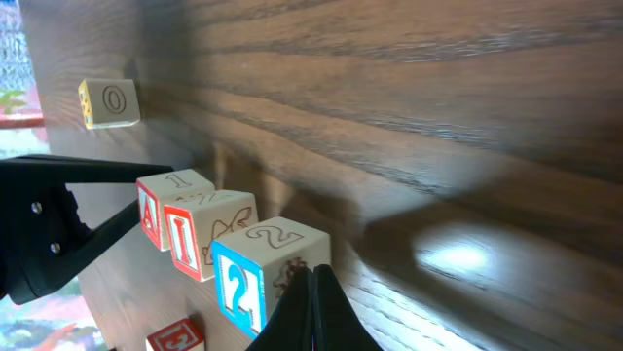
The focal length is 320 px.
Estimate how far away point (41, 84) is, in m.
0.604
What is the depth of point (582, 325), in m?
0.063
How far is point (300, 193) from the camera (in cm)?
11.8
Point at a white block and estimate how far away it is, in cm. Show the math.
Location: (109, 100)
Opposite edges: (108, 79), (111, 126)
Size in the image = sqrt((111 - 108)^2 + (126 - 79)^2) = 47 px
Real size: about 3.3 cm
Distance from the camera = focal length * real size / size in the image = 320 * 3.3 / 47 = 22.5 cm
